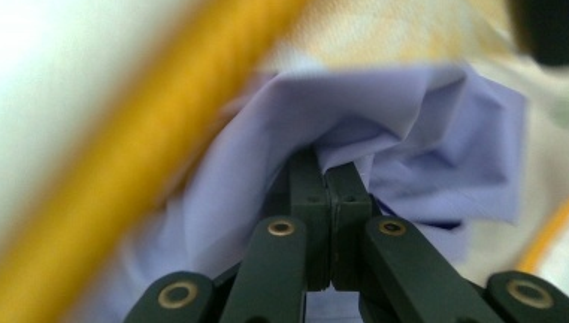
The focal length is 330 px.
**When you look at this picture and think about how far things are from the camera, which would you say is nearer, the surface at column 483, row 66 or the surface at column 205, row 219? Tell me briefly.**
The surface at column 205, row 219 is closest.

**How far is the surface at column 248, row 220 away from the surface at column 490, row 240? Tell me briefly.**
It comes to 108 mm.

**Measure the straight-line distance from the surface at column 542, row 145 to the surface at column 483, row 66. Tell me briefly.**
My estimate is 59 mm.

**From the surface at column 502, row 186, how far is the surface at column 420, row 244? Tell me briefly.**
The distance is about 88 mm.

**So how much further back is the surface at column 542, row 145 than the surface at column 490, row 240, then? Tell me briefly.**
Around 29 mm, I think.

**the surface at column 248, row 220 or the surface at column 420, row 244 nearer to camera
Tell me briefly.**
Closer: the surface at column 420, row 244

